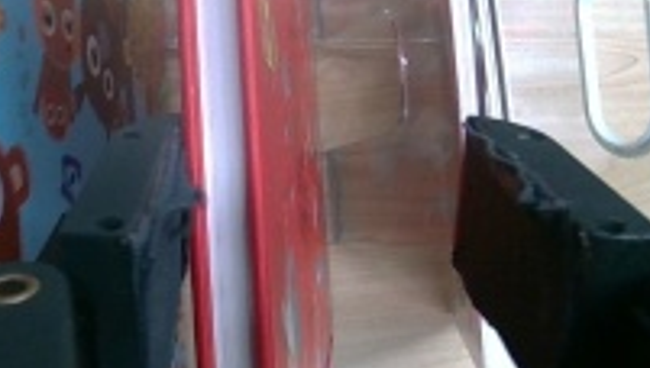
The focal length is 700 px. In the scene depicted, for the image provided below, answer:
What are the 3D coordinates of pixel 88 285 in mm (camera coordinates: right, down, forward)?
(-25, 11, 72)

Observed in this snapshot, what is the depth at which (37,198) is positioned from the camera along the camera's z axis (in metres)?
0.150

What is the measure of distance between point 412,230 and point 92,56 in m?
0.218

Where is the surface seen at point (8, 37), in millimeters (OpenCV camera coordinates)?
(-66, -31, 139)

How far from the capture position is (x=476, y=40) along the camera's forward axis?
0.803ft

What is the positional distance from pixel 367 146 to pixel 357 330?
0.094m

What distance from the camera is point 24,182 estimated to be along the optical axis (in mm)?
142

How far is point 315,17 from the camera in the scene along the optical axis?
1.163 feet

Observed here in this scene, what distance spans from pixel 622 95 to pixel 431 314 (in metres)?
0.185

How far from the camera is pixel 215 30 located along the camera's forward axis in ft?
0.296

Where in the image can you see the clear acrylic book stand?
(606, 50)

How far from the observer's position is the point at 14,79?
0.140 meters

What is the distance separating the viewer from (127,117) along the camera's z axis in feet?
0.777

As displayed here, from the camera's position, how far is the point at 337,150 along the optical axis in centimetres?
35.8
